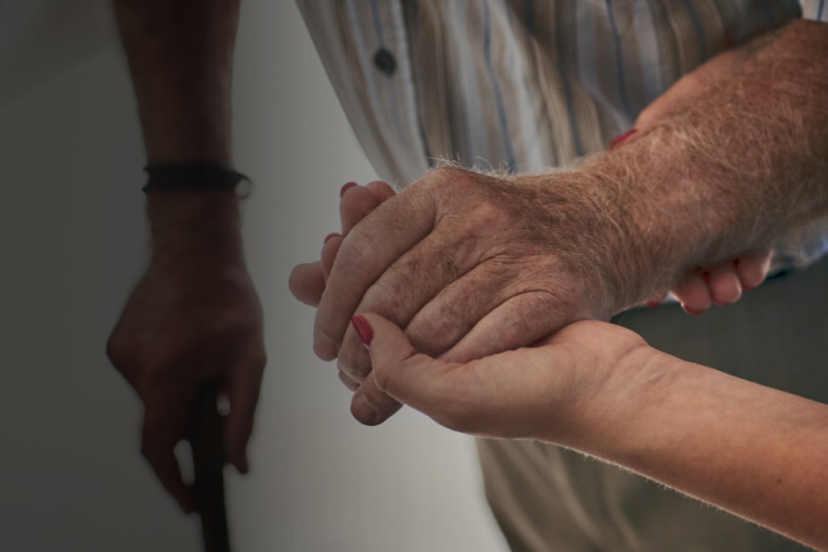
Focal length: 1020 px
**Next: overall length of the black wristband. Report lengths in m. A rough figure will do. Just the number.**
0.06

